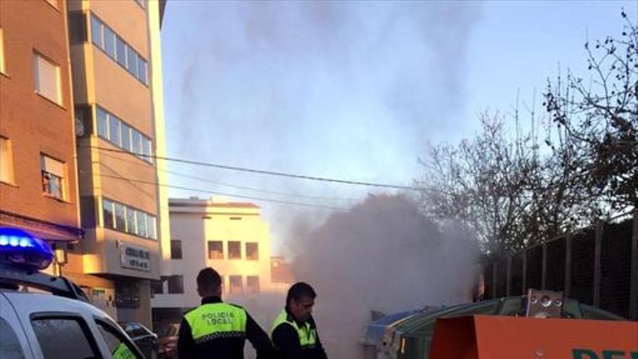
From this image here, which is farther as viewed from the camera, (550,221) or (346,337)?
(346,337)

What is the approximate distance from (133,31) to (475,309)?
24.0 meters

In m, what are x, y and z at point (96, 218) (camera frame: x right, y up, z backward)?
(-6.86, -1.20, -22.88)

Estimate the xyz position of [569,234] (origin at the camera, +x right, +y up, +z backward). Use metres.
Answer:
(3.33, -0.73, -9.88)

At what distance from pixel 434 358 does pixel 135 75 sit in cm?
2568

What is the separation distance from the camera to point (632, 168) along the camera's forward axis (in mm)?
9555

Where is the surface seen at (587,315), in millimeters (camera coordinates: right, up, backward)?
(2017, -1018, -5582)

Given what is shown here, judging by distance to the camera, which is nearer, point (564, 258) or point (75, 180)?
point (564, 258)

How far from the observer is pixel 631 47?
9.38m

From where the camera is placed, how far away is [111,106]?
80.7 ft

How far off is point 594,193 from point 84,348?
30.9 ft

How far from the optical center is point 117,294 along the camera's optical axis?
25.6 metres

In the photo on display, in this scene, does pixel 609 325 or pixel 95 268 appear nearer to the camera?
pixel 609 325

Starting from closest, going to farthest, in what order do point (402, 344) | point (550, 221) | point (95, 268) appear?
point (402, 344) < point (550, 221) < point (95, 268)

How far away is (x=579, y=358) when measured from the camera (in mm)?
2840

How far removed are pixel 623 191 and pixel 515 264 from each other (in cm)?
416

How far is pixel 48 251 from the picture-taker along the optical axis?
3496 mm

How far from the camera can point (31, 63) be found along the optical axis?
18.9 meters

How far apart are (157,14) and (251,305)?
1347 cm

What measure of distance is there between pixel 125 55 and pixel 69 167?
7.15 metres

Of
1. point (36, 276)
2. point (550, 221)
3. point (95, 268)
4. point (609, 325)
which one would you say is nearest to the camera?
point (609, 325)

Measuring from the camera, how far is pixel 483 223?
18.6 metres

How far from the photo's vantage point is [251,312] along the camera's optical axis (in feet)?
97.3
